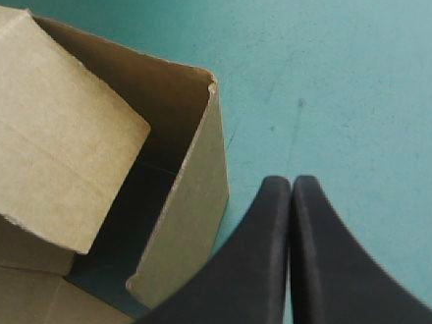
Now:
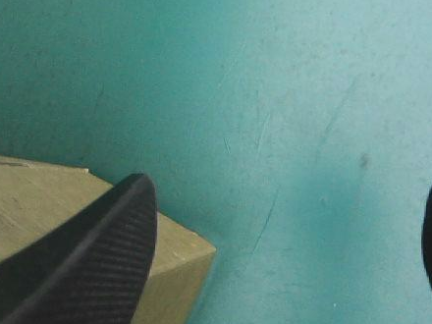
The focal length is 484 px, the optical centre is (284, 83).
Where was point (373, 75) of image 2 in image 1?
[304, 51]
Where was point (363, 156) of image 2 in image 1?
[300, 99]
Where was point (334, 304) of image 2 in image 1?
hidden
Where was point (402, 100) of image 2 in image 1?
[324, 66]
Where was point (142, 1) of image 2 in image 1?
[135, 5]
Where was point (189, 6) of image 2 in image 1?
[171, 9]
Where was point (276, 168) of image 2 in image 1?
[236, 108]
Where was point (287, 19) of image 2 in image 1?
[242, 18]
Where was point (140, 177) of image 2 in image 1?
on the gripper
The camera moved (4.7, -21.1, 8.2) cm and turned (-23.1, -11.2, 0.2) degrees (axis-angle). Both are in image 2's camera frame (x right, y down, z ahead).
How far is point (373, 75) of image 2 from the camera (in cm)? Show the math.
Same point in image 1: (304, 51)
Lens distortion: small
Corrected for the turn = (304, 51) rotated by (23.1, 11.2, -0.2) degrees = (410, -168)
Parallax in y = -168 - 75 = -243 px
Pixels from centre = -168 - 83 = -251 px
Depth = (focal length · move down - pixels from centre · move ahead) / parallax = (484 · (-21.1) - (-251) · 8.2) / (-243) = (-10212.4 - (-2058.2)) / (-243) = -8154.2 / (-243) = 33.6 cm
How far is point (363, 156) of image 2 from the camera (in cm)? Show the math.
Same point in image 1: (300, 99)
Lens distortion: small
Corrected for the turn = (300, 99) rotated by (23.1, 11.2, -0.2) degrees = (402, -108)
Parallax in y = -108 - 156 = -264 px
Pixels from centre = -108 - 83 = -191 px
Depth = (focal length · move down - pixels from centre · move ahead) / parallax = (484 · (-21.1) - (-191) · 8.2) / (-264) = (-10212.4 - (-1566.2)) / (-264) = -8646.2 / (-264) = 32.8 cm
